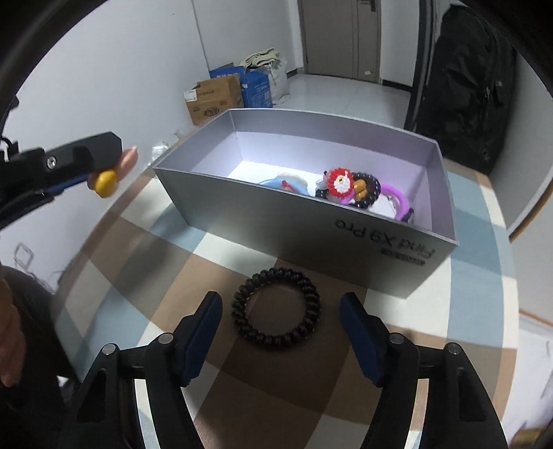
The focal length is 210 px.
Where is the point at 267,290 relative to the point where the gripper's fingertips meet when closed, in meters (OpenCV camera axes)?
(-0.011, -0.004, 0.002)

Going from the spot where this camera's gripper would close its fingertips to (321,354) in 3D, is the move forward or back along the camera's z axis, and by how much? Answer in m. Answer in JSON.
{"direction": "back", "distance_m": 0.025}

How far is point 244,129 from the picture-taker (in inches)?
7.06

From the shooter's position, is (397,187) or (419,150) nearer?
(419,150)

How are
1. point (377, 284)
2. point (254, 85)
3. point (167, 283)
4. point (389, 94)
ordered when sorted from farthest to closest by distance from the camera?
point (389, 94)
point (254, 85)
point (167, 283)
point (377, 284)

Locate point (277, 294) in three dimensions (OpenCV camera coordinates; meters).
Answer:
(-0.003, 0.034, 0.129)

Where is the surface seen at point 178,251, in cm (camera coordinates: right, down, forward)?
(-8.2, 0.9, 15.5)

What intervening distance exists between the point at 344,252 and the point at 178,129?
1.201 metres

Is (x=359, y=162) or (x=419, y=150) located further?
(x=359, y=162)

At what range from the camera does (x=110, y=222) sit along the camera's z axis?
0.607ft

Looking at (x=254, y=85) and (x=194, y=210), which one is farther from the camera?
(x=254, y=85)

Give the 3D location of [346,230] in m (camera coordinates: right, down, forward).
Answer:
(0.028, -0.004, 0.091)

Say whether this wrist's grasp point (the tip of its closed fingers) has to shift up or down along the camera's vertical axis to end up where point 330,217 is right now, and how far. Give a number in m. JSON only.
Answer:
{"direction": "up", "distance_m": 0.046}

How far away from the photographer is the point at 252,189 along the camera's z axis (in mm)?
97

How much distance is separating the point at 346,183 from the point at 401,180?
0.051 meters

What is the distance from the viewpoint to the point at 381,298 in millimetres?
119

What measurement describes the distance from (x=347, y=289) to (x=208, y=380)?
0.102 metres

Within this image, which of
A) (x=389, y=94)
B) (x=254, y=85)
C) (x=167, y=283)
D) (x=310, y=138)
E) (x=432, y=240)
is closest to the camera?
(x=432, y=240)

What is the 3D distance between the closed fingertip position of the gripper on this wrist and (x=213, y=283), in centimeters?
4.9

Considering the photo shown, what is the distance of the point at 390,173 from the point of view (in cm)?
15.2

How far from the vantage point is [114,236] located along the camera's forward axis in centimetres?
17.3

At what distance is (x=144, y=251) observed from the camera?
157 millimetres

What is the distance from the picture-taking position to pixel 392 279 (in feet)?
0.344

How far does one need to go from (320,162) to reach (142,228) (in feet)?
0.585

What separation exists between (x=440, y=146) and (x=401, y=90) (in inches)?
82.71

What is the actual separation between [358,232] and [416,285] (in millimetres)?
50

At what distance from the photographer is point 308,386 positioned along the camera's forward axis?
0.095 metres
